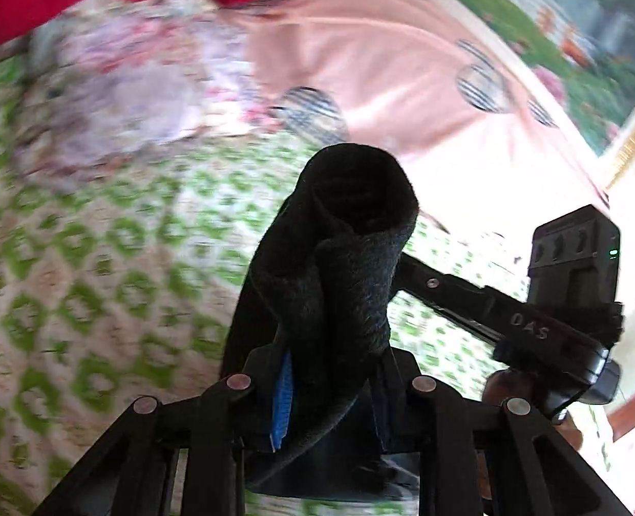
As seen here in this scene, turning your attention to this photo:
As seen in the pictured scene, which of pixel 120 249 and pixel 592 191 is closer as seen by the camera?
pixel 120 249

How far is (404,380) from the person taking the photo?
0.084 m

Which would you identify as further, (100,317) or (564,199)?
(564,199)

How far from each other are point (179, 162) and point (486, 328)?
15.90 inches

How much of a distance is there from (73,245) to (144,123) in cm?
18.1

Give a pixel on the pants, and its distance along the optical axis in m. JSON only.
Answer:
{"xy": [339, 277], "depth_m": 0.089}

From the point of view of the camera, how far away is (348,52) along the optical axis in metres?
0.499

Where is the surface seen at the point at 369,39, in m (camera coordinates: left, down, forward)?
(-0.094, -0.408, 0.482)

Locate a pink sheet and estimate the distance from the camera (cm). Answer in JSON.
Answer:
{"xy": [390, 51], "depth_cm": 49.4}

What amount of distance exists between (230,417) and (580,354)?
146 millimetres

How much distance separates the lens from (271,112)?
57.0 cm

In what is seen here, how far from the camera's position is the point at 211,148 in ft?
1.449

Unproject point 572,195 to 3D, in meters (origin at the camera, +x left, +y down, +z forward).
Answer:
(-0.733, -0.172, 0.679)

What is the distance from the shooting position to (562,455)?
45 mm

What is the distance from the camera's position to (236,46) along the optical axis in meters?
0.507

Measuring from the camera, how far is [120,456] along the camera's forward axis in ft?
0.176

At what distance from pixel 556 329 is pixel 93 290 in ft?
1.057

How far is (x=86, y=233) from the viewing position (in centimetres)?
24.6
